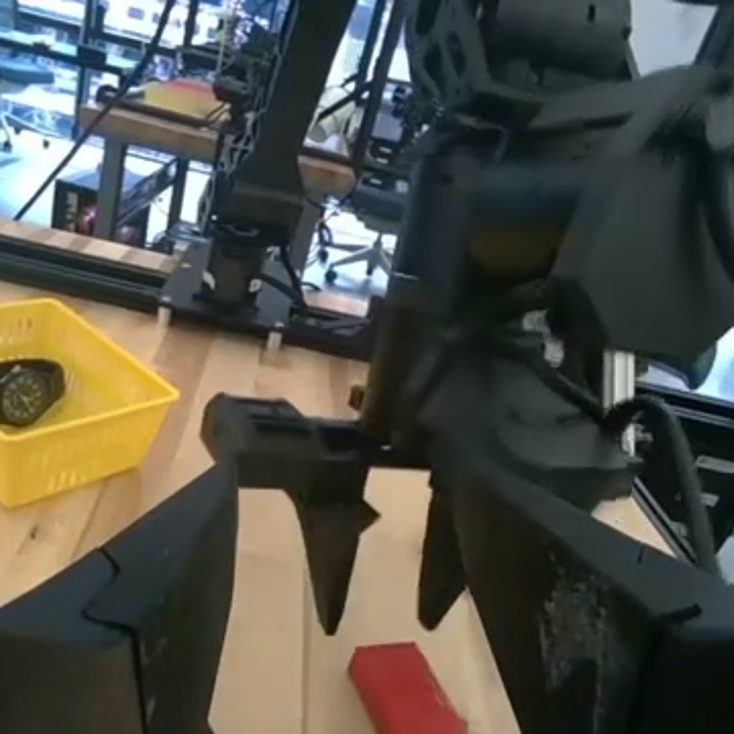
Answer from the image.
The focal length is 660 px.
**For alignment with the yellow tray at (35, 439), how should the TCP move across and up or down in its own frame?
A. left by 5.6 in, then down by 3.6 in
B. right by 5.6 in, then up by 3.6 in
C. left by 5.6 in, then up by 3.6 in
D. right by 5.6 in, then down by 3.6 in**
A. left by 5.6 in, then down by 3.6 in

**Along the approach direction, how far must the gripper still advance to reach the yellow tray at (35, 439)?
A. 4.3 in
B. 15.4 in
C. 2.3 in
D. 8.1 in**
D. 8.1 in

